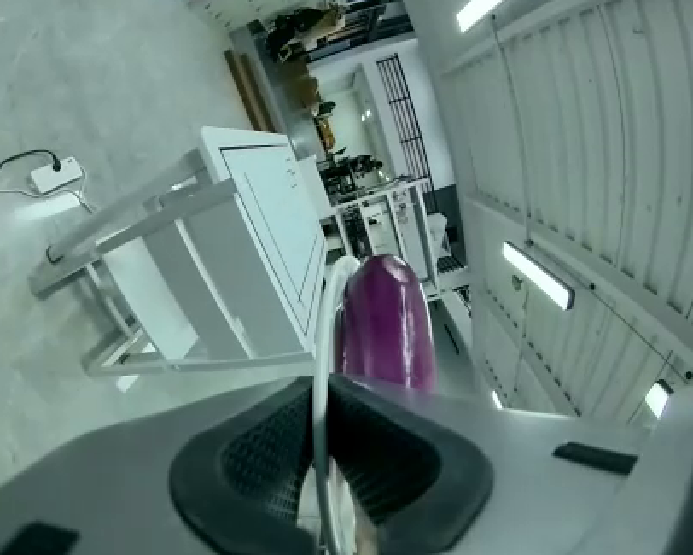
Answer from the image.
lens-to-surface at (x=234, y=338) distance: 0.498m
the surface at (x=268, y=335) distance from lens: 0.518m
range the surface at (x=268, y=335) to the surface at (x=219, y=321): 0.106m
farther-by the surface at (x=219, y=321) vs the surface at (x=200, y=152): 0.119m
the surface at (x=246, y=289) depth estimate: 0.461m
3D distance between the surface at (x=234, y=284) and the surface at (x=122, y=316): 0.678m
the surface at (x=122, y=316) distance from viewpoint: 0.732m
